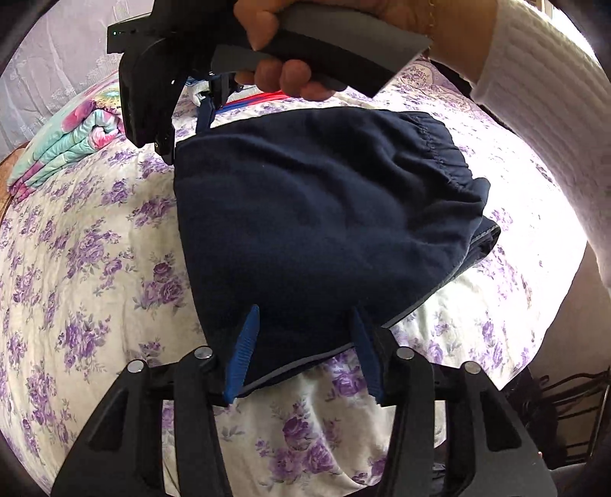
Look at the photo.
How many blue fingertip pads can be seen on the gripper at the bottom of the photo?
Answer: Two
Give the 3D distance separating point [245, 65] and the folded navy pants located at [320, 221]. I need it in centimeters. Digits only.
Answer: 11
How far off is point [219, 108] from whoever took this picture, in centimeters? Digits only.
Answer: 19
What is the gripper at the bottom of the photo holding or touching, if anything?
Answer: Its two fingertips are at the lower edge of the dark navy cloth, but it doesn't seem to have lifted it.
How far back from the lens is point [162, 240], in centimeters? Digits only.
Answer: 19
Along the viewing direction, how far away is the folded navy pants located at [320, 221], in centimeters? Digits only.
Answer: 15
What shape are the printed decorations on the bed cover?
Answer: Flower-shaped
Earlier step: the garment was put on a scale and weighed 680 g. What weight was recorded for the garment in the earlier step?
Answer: 680 g
